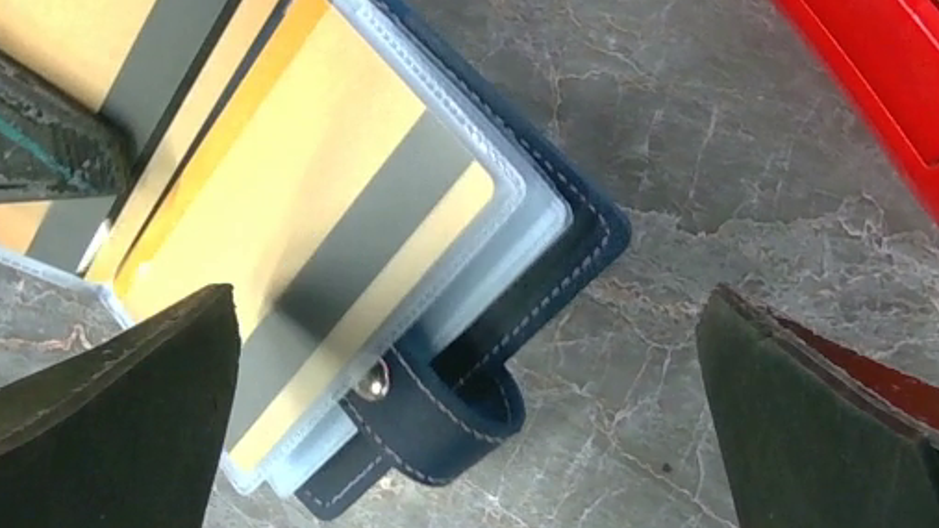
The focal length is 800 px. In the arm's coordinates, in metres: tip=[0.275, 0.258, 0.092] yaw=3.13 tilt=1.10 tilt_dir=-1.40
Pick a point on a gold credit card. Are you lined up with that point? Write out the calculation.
Gold credit card: at (330, 189)
Going straight down, the gripper lands at: (467, 300)
Offset right in the image ≈ -0.022 m
Offset up in the image ≈ 0.021 m
Image right, in the arm's axes = (cos(yaw), sin(yaw)) = (cos(3.13), sin(3.13)) = (-1.000, 0.012)
Image up, in the arm's axes = (-sin(yaw), cos(yaw)) = (-0.012, -1.000)
Move = offset right × image right + offset up × image up = -0.022 × (-1.000, 0.012) + 0.021 × (-0.012, -1.000) = (0.022, -0.021) m
Target = tip + move = (0.275, 0.258) + (0.022, -0.021) = (0.297, 0.237) m
Length of the move = √(0.022² + (-0.021)²) = 0.030 m
Lined up (within 0.02 m)? 0.030 ≥ 0.02, so no
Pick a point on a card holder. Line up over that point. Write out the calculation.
Card holder: at (443, 415)
Going straight down, the gripper lands at: (467, 300)
Offset right in the image ≈ -0.004 m
Offset up in the image ≈ -0.020 m
Image right, in the arm's axes = (cos(yaw), sin(yaw)) = (cos(3.13), sin(3.13)) = (-1.000, 0.012)
Image up, in the arm's axes = (-sin(yaw), cos(yaw)) = (-0.012, -1.000)
Move = offset right × image right + offset up × image up = -0.004 × (-1.000, 0.012) + (-0.020) × (-0.012, -1.000) = (0.004, 0.020) m
Target = tip + move = (0.275, 0.258) + (0.004, 0.020) = (0.279, 0.278) m
Length of the move = √(0.004² + 0.020²) = 0.02040 m
Lined up before the move (within 0.02 m)? 0.02040 ≥ 0.02, so no
